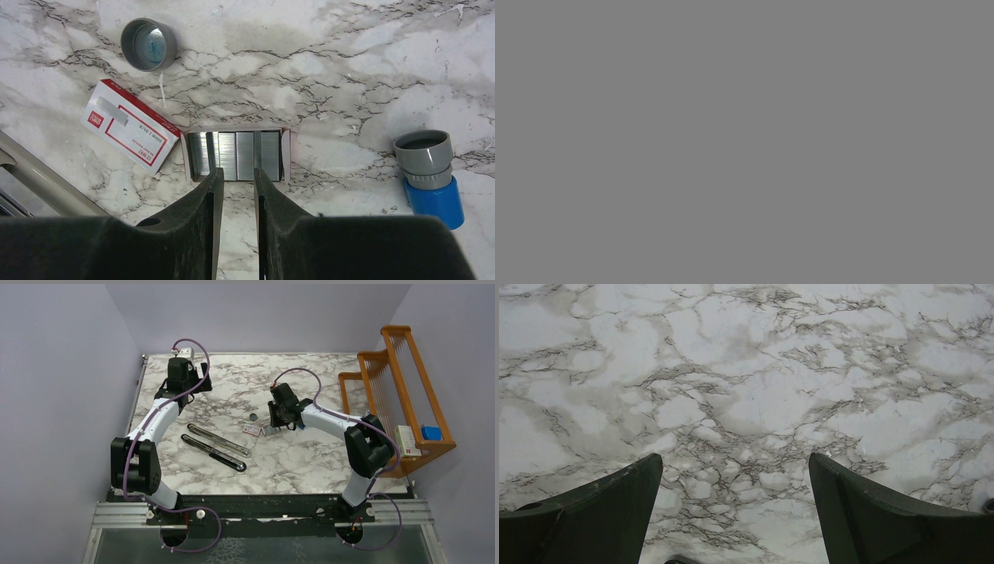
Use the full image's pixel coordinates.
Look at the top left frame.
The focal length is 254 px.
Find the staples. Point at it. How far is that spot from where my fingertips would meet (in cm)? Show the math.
Where the fingertips would meet: pixel (240, 173), depth ≈ 14.9 cm
Staples: pixel (245, 153), depth ≈ 18.8 cm
Ahead = object depth - fingertip depth = 18.8 - 14.9 = 3.9 cm
Right of the fingertips ≈ 0.3 cm
Down from the fingertips ≈ -1.0 cm
Total distance = sqrt(ahead^2 + right^2 + down^2) = sqrt(3.9^2 + 0.3^2 + (-1.0)^2) = 4.0 cm
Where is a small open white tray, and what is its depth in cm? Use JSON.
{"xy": [186, 157], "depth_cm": 19.3}
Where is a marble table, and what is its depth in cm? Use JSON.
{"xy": [350, 70], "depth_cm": 16.3}
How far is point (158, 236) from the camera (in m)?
0.043
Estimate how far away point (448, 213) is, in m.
0.154
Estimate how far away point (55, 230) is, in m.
0.033
